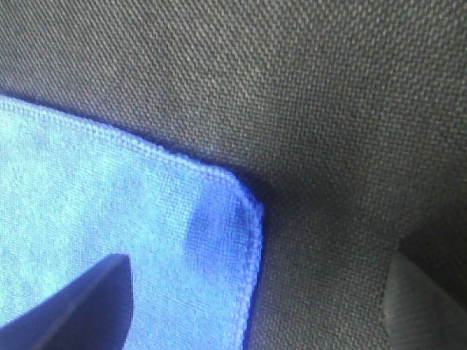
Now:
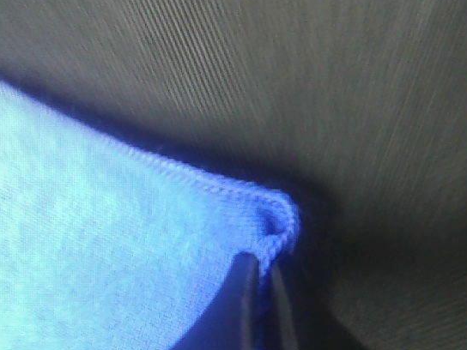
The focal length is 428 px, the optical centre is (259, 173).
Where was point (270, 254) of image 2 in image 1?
moved
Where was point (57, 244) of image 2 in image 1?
out of view
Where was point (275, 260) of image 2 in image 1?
on the gripper
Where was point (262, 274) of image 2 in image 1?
on the gripper
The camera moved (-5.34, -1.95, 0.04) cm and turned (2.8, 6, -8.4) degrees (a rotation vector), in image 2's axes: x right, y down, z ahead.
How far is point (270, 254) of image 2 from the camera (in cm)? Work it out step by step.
In image 1: it moved, so can't triangulate
Depth by eye ≈ 11.7 cm
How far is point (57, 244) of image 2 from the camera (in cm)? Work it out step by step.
In image 1: out of view, so can't triangulate
Depth by eye ≈ 14.9 cm
